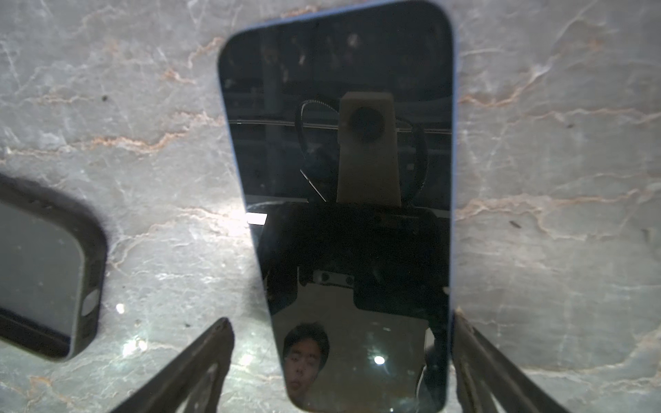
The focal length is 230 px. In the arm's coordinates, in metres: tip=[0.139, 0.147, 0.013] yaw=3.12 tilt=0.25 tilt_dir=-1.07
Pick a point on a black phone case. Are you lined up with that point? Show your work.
Black phone case: pixel (72, 222)
Where the gripper would land: (336, 331)
Error right in the image ≈ -0.107 m
Error up in the image ≈ 0.040 m
Image right, in the arm's axes = (cos(yaw), sin(yaw)) = (cos(3.12), sin(3.12)) = (-1.000, 0.022)
Image up, in the arm's axes = (-sin(yaw), cos(yaw)) = (-0.022, -1.000)
Move = error right × image right + error up × image up = -0.107 × (-1.000, 0.022) + 0.040 × (-0.022, -1.000) = (0.106, -0.042) m
Target = tip + move = (0.139, 0.147) + (0.106, -0.042) = (0.245, 0.105) m
Distance to move = √(0.106² + (-0.042)²) = 0.114 m
Lined up (within 0.02 m)? 0.114 ≥ 0.02, so no
